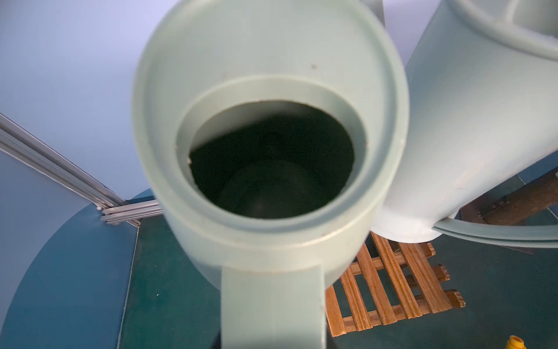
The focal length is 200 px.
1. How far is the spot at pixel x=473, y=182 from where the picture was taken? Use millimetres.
145 mm
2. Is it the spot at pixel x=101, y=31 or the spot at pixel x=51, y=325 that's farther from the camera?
The spot at pixel x=51, y=325
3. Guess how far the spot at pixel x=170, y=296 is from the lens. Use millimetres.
477 mm
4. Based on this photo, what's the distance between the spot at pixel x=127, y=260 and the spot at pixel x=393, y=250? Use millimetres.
632 mm
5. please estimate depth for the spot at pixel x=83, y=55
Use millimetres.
262 mm
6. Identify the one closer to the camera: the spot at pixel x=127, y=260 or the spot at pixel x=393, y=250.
The spot at pixel x=393, y=250
